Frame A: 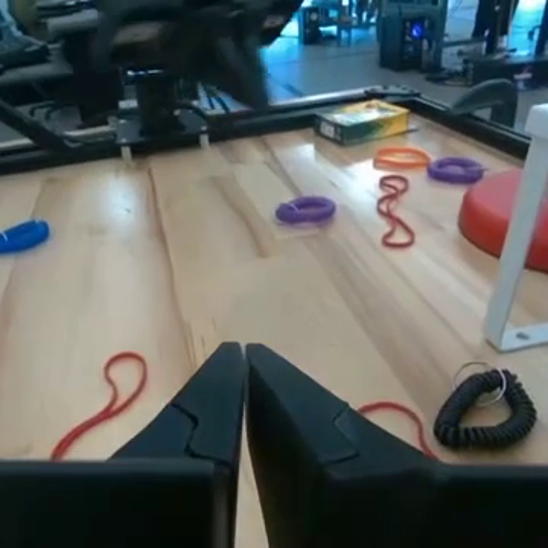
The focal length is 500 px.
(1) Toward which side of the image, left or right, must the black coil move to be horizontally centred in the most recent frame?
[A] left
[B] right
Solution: A
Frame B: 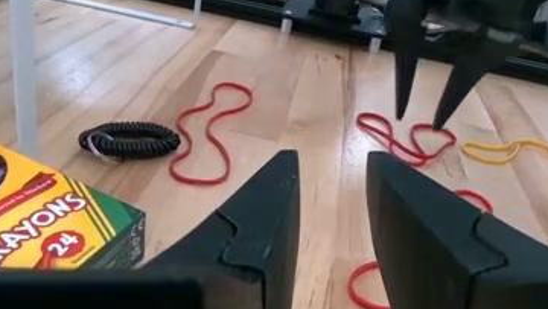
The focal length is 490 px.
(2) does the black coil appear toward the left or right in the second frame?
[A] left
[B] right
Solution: A
